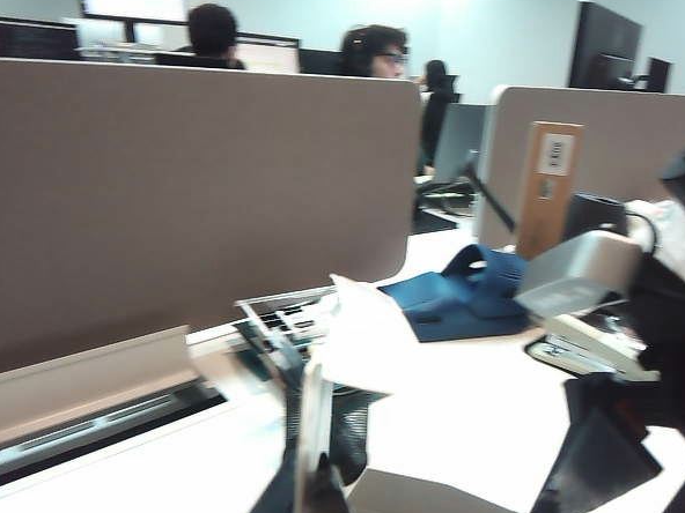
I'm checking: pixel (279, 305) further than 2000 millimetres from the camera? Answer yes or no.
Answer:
no
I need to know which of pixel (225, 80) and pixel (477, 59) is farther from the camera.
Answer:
pixel (477, 59)
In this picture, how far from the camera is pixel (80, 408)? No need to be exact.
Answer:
569 millimetres
